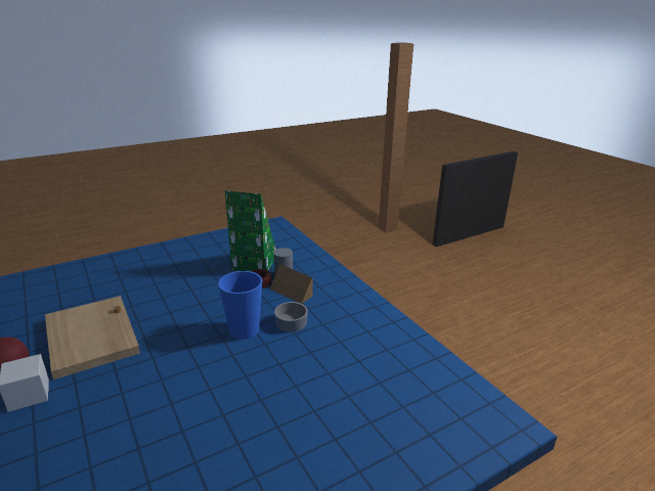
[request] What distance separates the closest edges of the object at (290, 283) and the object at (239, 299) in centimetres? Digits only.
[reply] 10.5
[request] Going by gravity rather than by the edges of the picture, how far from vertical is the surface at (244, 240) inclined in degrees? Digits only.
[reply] 0
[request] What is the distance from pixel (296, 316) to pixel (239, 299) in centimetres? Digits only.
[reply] 14.5
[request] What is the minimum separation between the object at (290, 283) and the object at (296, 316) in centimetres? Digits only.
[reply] 3.7
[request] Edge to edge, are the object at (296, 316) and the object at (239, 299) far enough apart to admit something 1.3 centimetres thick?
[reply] yep
